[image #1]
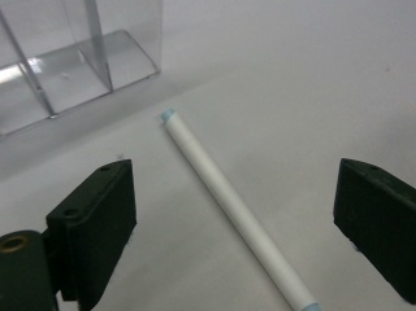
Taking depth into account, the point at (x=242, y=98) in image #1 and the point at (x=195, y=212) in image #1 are 10 centimeters apart.
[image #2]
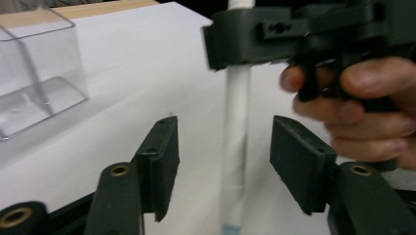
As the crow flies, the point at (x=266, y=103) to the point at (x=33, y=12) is 29 centimeters.
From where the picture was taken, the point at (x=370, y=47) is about 12 centimeters away.
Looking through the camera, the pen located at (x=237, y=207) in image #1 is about 16 centimeters away.
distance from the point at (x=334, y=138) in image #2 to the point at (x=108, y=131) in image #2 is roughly 21 centimeters
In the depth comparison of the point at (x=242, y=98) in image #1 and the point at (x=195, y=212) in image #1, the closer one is the point at (x=195, y=212) in image #1.
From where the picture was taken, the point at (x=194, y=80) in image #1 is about 22 centimeters away.
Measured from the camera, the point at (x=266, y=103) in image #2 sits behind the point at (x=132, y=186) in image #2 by 26 centimeters.
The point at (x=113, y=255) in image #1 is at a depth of 8 centimeters.
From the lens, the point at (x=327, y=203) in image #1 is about 18 centimeters away.
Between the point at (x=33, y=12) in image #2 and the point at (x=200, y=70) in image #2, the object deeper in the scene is the point at (x=200, y=70) in image #2.
